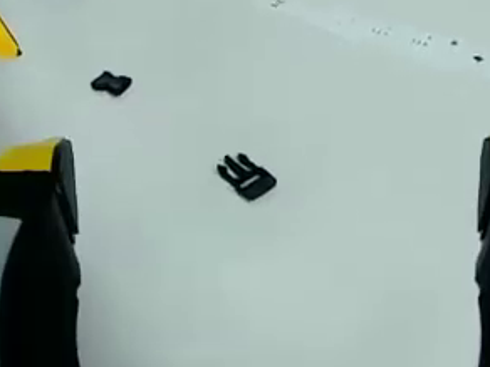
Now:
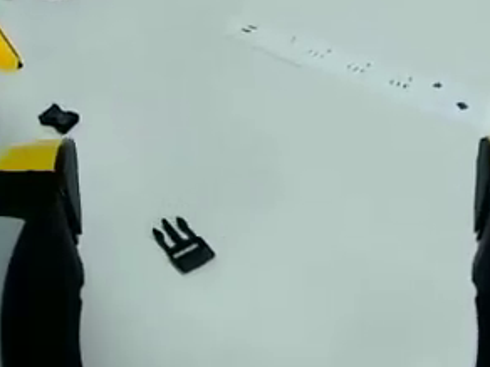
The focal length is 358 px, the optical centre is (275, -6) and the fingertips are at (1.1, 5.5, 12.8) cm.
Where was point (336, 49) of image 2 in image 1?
[360, 17]
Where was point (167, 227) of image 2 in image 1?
[229, 162]
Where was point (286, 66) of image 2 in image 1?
[311, 34]
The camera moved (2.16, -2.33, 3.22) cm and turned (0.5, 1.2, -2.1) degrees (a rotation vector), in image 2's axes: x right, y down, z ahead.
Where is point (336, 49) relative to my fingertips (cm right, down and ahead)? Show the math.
Match in image 1: (360, 17)
Lens distortion: small
With the camera's turn undone = (360, 17) rotated by (-0.5, -1.2, 2.1) degrees = (351, 23)
Shift in y = 23 − 49 = -26 px
Pixels from centre = 23 − (-6) = 29 px
Depth = (focal length × move down − pixels from centre × move ahead) / shift = (358 × (-2.33) − 29 × 3.22) / (-26) = (-834.14 − 93.38) / (-26) = -927.52 / (-26) = 35.7 cm
Right of the camera ≈ 6.2 cm
Down from the camera ≈ 5.6 cm
From the fingertips = (right, down, depth) − fingertips = (6.2, 5.6, 35.7) − (1.1, 5.5, 12.8) = (5.1, 0.1, 22.9) cm
Between the fingers? no
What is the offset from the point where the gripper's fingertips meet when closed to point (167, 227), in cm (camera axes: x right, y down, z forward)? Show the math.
Match in image 1: (229, 162)
Lens distortion: too large to triangulate
Estimated depth ≈ 14.8 cm
Right of the camera ≈ -5.5 cm
Down from the camera ≈ 11.9 cm
From the fingertips = (right, down, depth) − fingertips = (-5.5, 11.9, 14.8) − (1.1, 5.5, 12.8) = (-6.6, 6.4, 2.0) cm
Between the fingers? no
